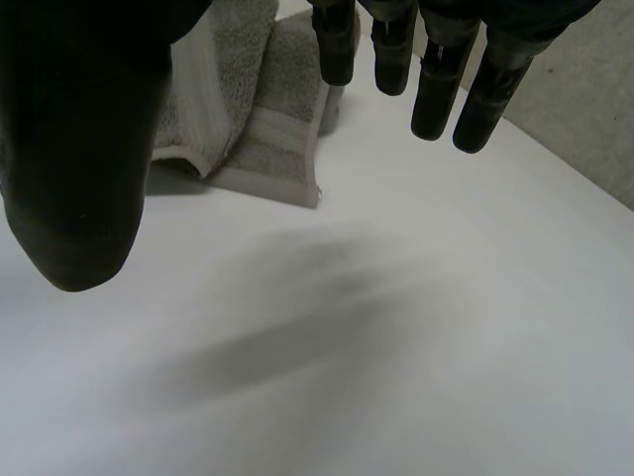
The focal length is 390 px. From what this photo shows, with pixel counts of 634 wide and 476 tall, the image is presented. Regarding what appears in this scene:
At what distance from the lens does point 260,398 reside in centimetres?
21.0

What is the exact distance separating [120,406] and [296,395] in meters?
0.09

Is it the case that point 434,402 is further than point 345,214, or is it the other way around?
point 345,214

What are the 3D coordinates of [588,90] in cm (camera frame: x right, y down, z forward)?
(42.9, -22.4, 60.2)

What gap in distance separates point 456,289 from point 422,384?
0.09 metres

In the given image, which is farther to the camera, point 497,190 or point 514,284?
point 497,190

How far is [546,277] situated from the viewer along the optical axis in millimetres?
353

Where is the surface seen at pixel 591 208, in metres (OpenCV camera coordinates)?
(0.378, -0.035, 0.525)

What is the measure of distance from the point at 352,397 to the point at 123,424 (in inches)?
4.65

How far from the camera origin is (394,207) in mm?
351

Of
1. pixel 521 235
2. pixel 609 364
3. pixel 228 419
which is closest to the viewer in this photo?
pixel 228 419

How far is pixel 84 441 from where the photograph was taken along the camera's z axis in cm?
17.6

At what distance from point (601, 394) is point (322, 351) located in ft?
0.67

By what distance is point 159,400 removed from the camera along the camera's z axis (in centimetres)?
19.5

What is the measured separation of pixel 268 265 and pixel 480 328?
15.7cm

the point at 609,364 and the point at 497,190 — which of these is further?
the point at 497,190

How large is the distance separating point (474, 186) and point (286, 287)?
0.28 metres

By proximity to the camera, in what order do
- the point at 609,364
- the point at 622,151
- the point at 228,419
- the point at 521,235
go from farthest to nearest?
the point at 622,151
the point at 521,235
the point at 609,364
the point at 228,419

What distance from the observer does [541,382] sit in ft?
0.85

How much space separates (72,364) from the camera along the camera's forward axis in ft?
0.65

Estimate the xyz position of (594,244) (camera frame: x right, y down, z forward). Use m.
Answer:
(0.324, 0.011, 0.445)

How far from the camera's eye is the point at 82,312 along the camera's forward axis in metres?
0.21

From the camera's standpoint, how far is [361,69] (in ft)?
2.05
